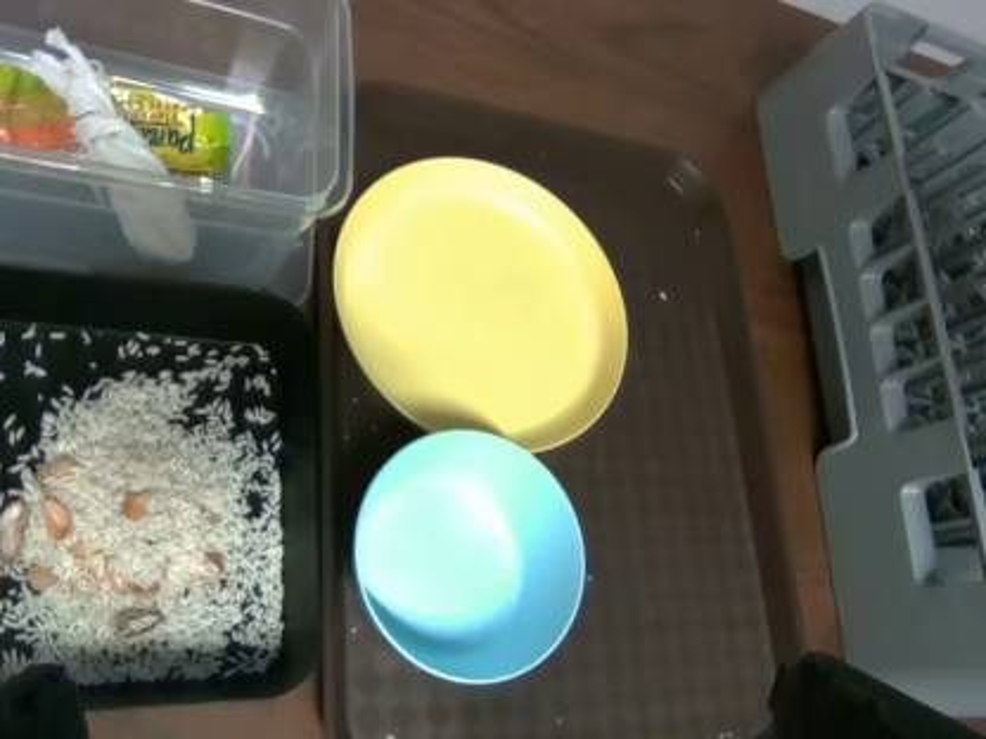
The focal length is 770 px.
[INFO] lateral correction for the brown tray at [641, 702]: right
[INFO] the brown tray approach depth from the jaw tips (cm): 24.5
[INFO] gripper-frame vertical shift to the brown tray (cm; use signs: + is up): -25.3
